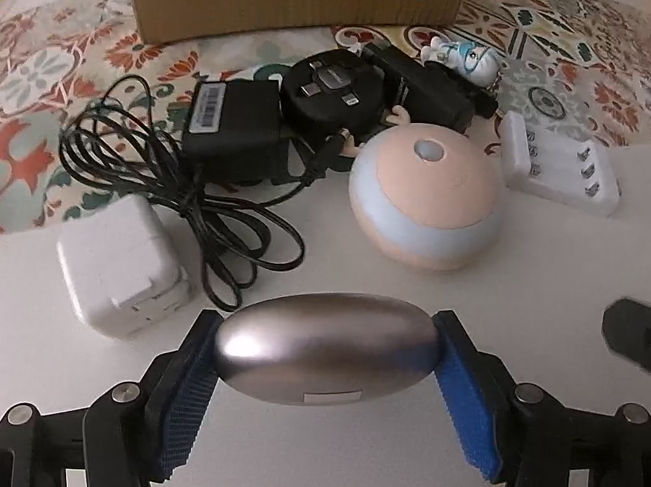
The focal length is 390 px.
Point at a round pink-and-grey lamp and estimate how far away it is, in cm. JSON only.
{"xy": [426, 199], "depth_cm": 14.7}
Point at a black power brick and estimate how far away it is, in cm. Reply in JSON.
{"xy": [232, 126], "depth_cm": 15.6}
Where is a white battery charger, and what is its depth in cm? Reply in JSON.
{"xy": [559, 164], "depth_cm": 20.0}
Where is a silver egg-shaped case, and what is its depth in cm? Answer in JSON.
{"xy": [328, 348], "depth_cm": 9.0}
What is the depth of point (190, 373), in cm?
8.2
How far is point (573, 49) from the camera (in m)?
0.291
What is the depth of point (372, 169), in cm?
15.8
